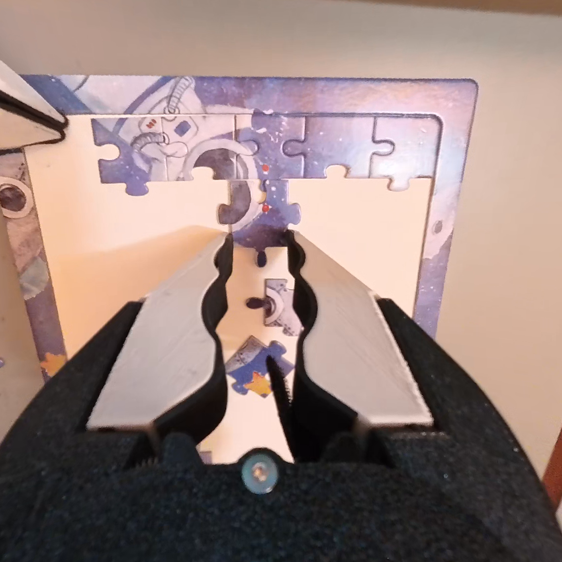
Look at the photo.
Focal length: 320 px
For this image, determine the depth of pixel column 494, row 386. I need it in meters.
0.203m

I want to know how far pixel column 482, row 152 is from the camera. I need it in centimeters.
15.6cm

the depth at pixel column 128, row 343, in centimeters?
7.9cm

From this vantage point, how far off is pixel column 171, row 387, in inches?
2.7in

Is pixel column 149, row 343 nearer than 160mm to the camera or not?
yes

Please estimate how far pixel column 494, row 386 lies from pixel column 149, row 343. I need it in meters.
0.208m

